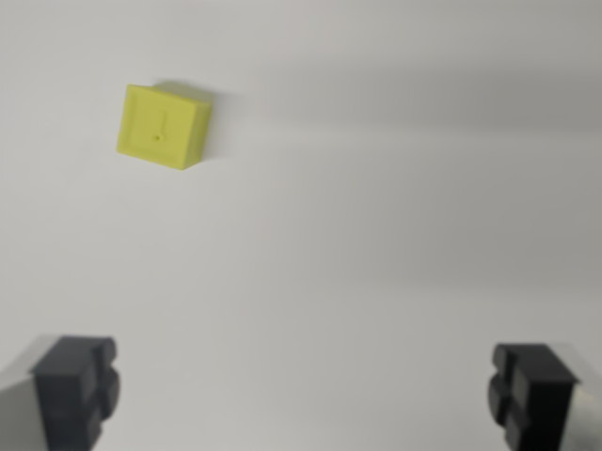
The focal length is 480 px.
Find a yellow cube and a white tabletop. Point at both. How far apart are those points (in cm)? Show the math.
Yellow cube: pixel (161, 127), depth ≈ 37.9 cm
White tabletop: pixel (376, 235), depth ≈ 44.9 cm
Difference across the image ≈ 20.0 cm
Depth difference = 44.9 - 37.9 = 7.0 cm
Total distance = sqrt(difference across the image^2 + depth difference^2) = sqrt(20.0^2 + 7.0^2) = 21.2 cm
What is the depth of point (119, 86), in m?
0.42
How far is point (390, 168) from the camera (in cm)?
43.4
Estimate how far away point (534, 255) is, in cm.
45.2
